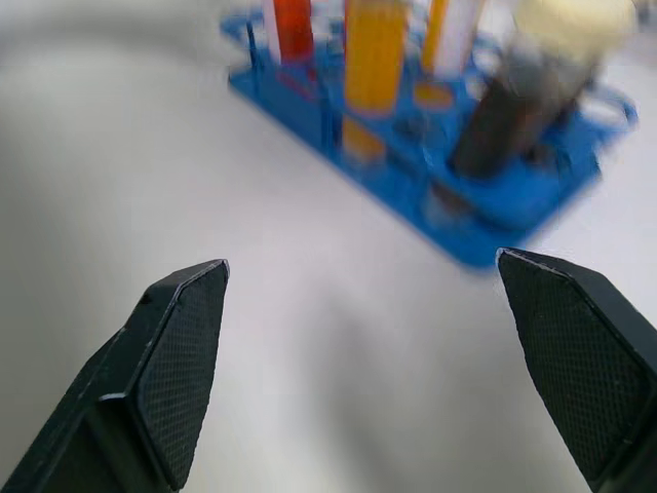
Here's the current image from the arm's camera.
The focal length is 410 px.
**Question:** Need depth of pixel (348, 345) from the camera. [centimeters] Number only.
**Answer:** 17.7

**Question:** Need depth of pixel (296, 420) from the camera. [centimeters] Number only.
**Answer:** 15.7

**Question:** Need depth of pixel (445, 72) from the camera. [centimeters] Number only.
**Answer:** 23.8

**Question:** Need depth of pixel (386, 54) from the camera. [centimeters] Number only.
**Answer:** 19.0

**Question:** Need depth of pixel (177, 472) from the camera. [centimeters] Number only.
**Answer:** 6.7

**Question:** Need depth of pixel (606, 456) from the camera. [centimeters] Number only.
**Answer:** 6.3

